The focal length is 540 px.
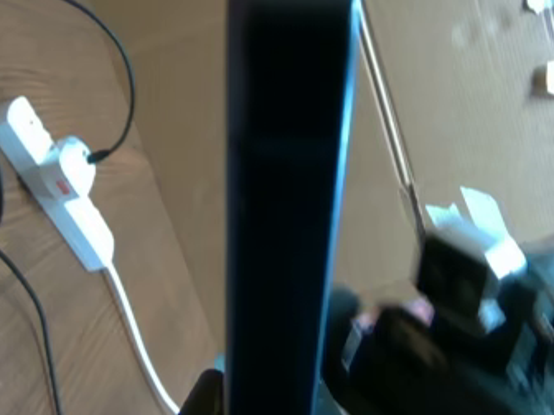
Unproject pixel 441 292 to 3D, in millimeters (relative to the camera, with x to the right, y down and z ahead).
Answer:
(82, 43, 274)

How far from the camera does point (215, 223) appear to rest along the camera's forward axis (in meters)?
1.00

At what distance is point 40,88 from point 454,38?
67.4cm

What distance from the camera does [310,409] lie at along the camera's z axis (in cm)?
6.1

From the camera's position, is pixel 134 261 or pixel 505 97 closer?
pixel 134 261

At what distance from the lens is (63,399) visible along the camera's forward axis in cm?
46.7

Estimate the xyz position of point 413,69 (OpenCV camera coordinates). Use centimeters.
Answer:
(23.3, -23.8, 94.1)

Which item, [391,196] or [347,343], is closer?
[347,343]

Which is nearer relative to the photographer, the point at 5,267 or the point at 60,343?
the point at 5,267

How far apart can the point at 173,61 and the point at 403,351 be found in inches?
30.22

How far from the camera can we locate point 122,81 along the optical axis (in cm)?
94.5

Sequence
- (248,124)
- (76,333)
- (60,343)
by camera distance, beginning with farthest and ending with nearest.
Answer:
(76,333) > (60,343) > (248,124)

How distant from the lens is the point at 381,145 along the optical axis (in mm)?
970

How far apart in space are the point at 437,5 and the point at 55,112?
64.8 centimetres

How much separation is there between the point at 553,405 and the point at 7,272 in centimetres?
41.2

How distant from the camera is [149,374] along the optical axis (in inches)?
25.97

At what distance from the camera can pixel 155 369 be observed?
2.291 ft

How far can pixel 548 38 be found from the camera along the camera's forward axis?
926 mm

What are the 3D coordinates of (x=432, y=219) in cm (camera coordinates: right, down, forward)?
(28.2, 2.3, 99.8)

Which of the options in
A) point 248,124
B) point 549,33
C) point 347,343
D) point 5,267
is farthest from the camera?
point 549,33

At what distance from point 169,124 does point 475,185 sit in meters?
0.56

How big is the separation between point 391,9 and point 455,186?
33.2 cm

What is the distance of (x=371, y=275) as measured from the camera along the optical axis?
1.02 metres
